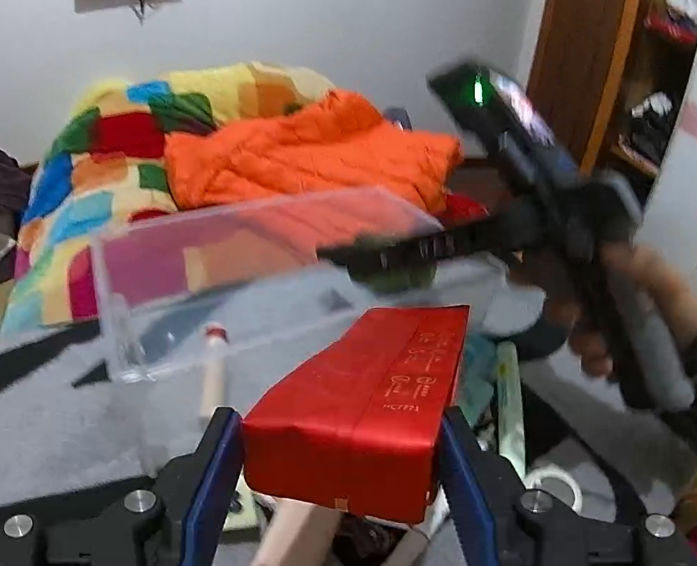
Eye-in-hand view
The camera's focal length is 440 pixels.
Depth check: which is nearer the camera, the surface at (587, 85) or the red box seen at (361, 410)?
the red box seen at (361, 410)
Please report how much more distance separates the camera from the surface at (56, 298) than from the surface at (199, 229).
10.5 cm
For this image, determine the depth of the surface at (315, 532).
17.7 cm
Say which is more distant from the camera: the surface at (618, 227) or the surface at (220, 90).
the surface at (220, 90)
